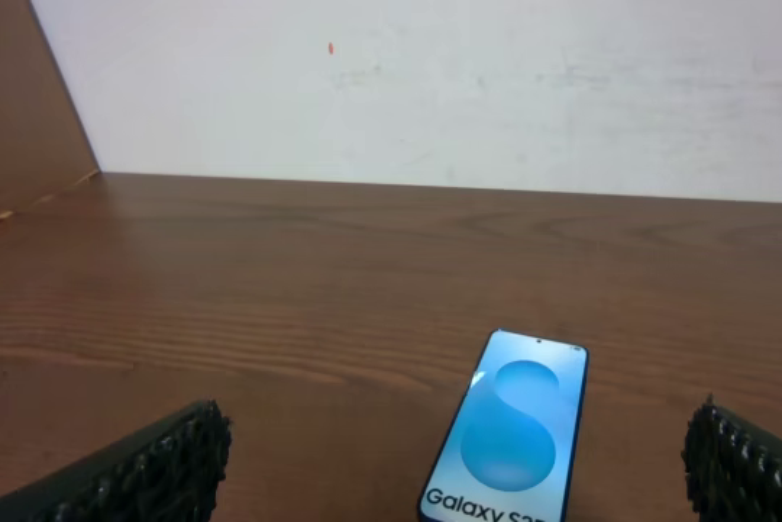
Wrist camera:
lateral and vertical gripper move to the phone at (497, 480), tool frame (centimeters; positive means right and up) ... [2, -15]
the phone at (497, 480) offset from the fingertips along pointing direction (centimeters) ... 11
